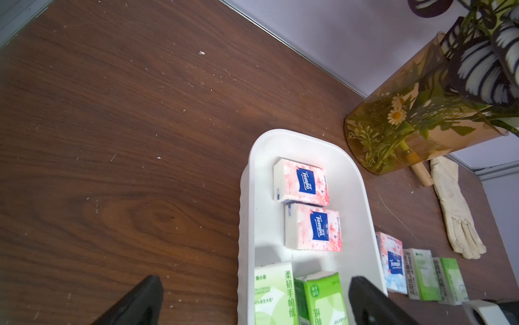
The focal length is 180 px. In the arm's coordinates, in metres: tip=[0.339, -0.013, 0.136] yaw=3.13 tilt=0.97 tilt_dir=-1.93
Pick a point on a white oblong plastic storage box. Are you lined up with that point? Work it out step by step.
White oblong plastic storage box: pixel (280, 143)
Where the gripper would land if it went straight down: (210, 272)
Error right in the image ≈ 0.063 m
Error up in the image ≈ 0.137 m
Image right, in the arm's axes = (cos(yaw), sin(yaw)) = (cos(3.13), sin(3.13)) = (-1.000, 0.012)
Image up, in the arm's axes = (-sin(yaw), cos(yaw)) = (-0.012, -1.000)
Move = error right × image right + error up × image up = 0.063 × (-1.000, 0.012) + 0.137 × (-0.012, -1.000) = (-0.065, -0.136) m
Goal = tip + move = (0.339, -0.013) + (-0.065, -0.136) = (0.274, -0.149) m
Length of the move = √((-0.065)² + (-0.136)²) = 0.151 m
Lined up (within 0.02 m)? 0.151 ≥ 0.02, so no
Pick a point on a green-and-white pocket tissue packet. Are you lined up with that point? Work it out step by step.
Green-and-white pocket tissue packet: pixel (453, 290)
Where the gripper would land if it went straight down: (210, 272)
Error right in the image ≈ 0.419 m
Error up in the image ≈ -0.034 m
Image right, in the arm's axes = (cos(yaw), sin(yaw)) = (cos(3.13), sin(3.13)) = (-1.000, 0.012)
Image up, in the arm's axes = (-sin(yaw), cos(yaw)) = (-0.012, -1.000)
Move = error right × image right + error up × image up = 0.419 × (-1.000, 0.012) + (-0.034) × (-0.012, -1.000) = (-0.419, 0.039) m
Goal = tip + move = (0.339, -0.013) + (-0.419, 0.039) = (-0.080, 0.026) m
Length of the move = √((-0.419)² + 0.039²) = 0.421 m
Lined up (within 0.02 m)? 0.421 ≥ 0.02, so no
